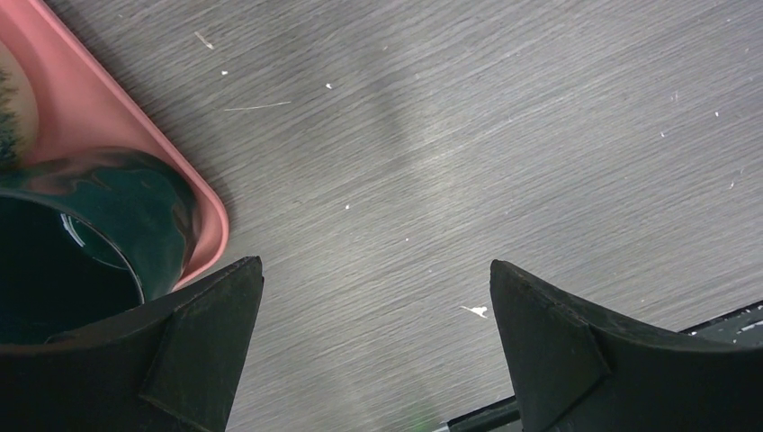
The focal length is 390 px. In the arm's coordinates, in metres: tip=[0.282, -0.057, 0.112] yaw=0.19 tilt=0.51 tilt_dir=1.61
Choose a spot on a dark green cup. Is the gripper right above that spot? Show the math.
Dark green cup: pixel (99, 229)
Going straight down, the gripper lands at: (363, 188)
Error right in the picture: about -0.104 m
Error up in the picture: about 0.013 m, ignoring height (the point only appears below the landing spot because of the viewpoint)
Picture right, in the arm's axes = (cos(yaw), sin(yaw)) = (cos(0.19), sin(0.19)) = (0.982, 0.189)
Picture up, in the arm's axes = (-sin(yaw), cos(yaw)) = (-0.189, 0.982)
Move = error right * picture right + error up * picture up = -0.104 * (0.982, 0.189) + 0.013 * (-0.189, 0.982) = (-0.105, -0.007) m
New position = tip + move = (0.282, -0.057) + (-0.105, -0.007) = (0.177, -0.064) m
Length of the move = sqrt((-0.105)^2 + (-0.007)^2) = 0.105 m
Lined up (within 0.02 m)? 0.105 >= 0.02, so no
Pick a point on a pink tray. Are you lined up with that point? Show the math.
Pink tray: pixel (91, 116)
Going straight down, the gripper lands at: (363, 188)
Error right in the picture: about -0.149 m
Error up in the picture: about 0.047 m
Picture right, in the arm's axes = (cos(yaw), sin(yaw)) = (cos(0.19), sin(0.19)) = (0.982, 0.189)
Picture up, in the arm's axes = (-sin(yaw), cos(yaw)) = (-0.189, 0.982)
Move = error right * picture right + error up * picture up = -0.149 * (0.982, 0.189) + 0.047 * (-0.189, 0.982) = (-0.155, 0.018) m
New position = tip + move = (0.282, -0.057) + (-0.155, 0.018) = (0.127, -0.039) m
Length of the move = sqrt((-0.155)^2 + 0.018^2) = 0.156 m
Lined up (within 0.02 m)? 0.156 >= 0.02, so no
